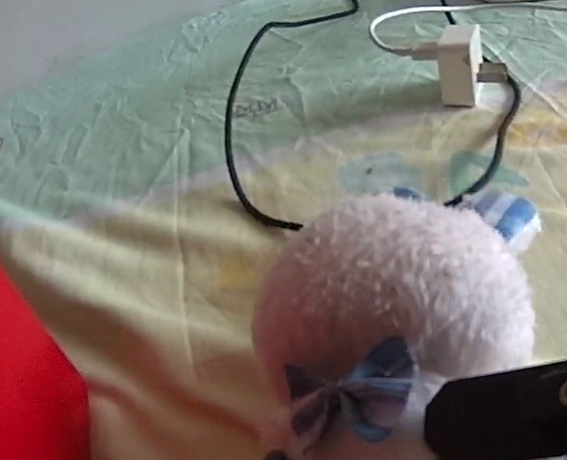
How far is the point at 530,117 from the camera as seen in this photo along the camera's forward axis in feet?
0.958

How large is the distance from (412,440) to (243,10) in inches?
18.73

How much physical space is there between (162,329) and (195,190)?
0.098 m

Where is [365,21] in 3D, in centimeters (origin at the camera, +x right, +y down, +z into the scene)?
(5.5, -15.7, 43.1)

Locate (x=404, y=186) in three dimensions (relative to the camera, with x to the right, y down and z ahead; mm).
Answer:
(55, -21, 273)

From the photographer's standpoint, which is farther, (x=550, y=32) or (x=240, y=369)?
(x=550, y=32)

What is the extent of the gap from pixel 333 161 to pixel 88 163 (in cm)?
17.2

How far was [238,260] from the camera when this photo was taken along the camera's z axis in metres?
0.266

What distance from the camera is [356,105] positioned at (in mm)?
341

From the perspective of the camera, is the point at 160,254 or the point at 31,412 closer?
the point at 31,412

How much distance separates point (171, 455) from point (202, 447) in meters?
0.012

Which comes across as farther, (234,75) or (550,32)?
(234,75)

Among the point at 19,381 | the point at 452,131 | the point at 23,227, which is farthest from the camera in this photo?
the point at 23,227

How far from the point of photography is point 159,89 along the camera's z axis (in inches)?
17.20

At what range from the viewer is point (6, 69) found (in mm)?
544

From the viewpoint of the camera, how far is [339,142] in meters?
0.316

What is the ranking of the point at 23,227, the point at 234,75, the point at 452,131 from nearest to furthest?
the point at 452,131 → the point at 23,227 → the point at 234,75

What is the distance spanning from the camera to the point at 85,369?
24.0cm

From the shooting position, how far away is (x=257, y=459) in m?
0.188

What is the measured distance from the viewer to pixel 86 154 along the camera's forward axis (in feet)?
1.290

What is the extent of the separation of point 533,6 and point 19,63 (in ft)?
1.514

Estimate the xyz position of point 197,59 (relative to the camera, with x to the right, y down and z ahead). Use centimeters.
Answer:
(-7.0, -13.4, 46.0)

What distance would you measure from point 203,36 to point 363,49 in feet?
0.535
